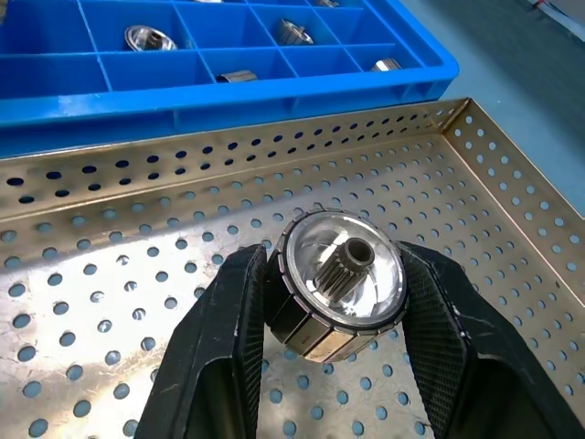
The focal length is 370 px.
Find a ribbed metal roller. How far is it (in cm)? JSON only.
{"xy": [335, 288], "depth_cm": 8.2}
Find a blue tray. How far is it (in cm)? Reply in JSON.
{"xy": [76, 87], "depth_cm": 19.8}
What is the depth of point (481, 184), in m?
0.297
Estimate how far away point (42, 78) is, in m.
0.189
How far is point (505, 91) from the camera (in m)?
0.367
